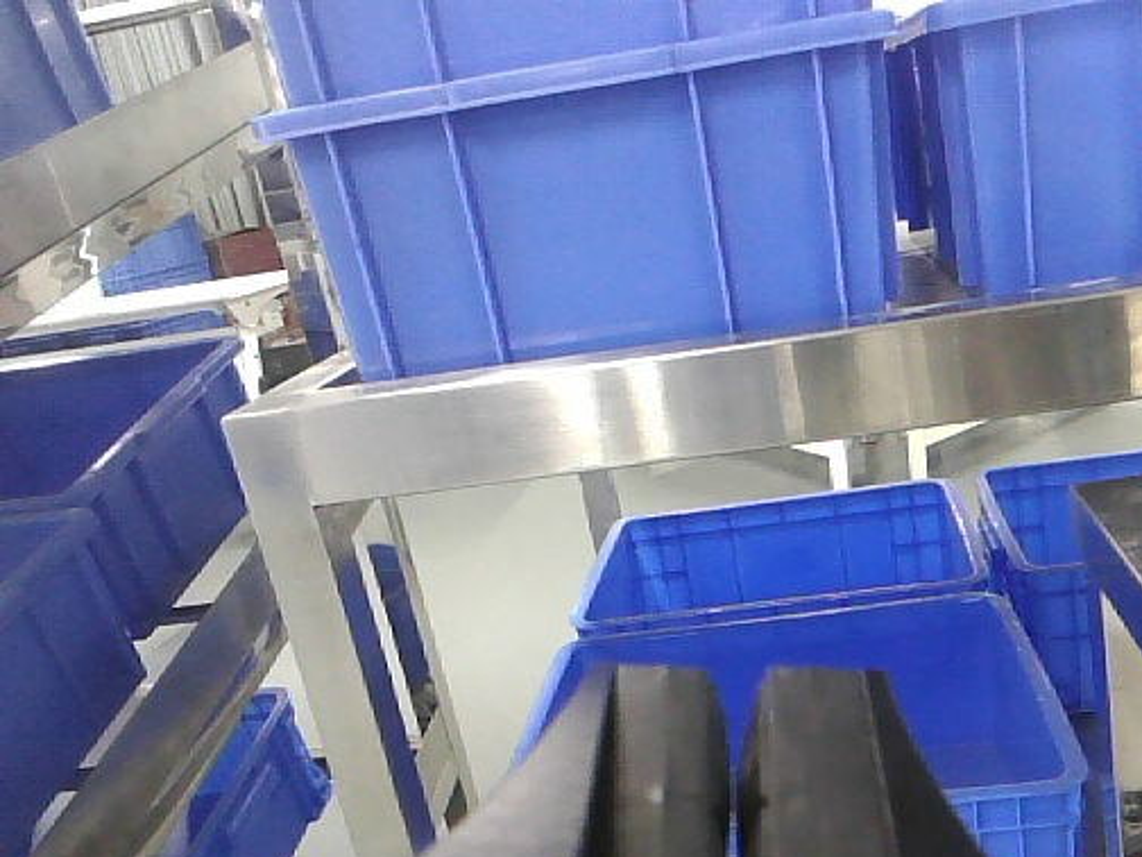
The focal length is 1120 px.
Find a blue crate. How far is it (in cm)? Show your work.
Pixel: (708, 180)
Edge pixels: (329, 257), (889, 161)
Apparent size = sqrt((889 - 329)^2 + (257 - 161)^2) = 568 px
True size ≈ 32.1 cm
Depth = focal length * true size / apparent size = 1120 * 32.1 / 568 = 63.3 cm
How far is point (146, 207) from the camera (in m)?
0.970
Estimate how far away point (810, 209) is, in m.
0.617
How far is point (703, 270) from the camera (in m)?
0.632
